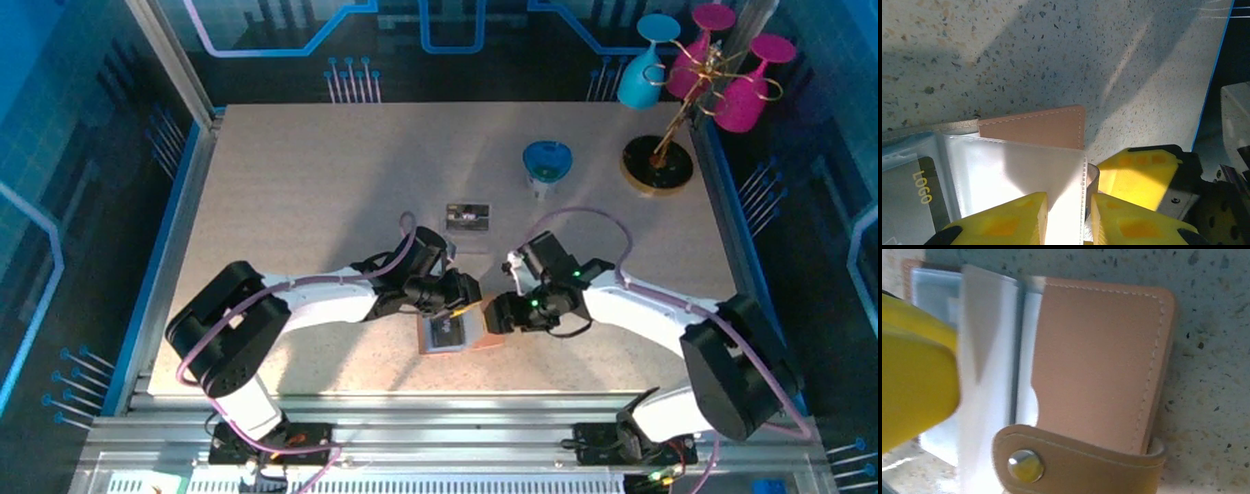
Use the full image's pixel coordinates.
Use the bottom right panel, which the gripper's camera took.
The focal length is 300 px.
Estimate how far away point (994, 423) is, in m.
0.12
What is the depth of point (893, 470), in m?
0.22
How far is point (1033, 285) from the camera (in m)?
0.13
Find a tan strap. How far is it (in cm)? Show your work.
Position in the image: (1078, 473)
Endpoints: (994, 464), (1157, 486)
Size in the image = sqrt((1157 - 994)**2 + (486 - 464)**2) = 164 px
Real size ~ 4.5 cm
Distance from the camera = focal length * real size / size in the image = 300 * 4.5 / 164 = 8.2 cm
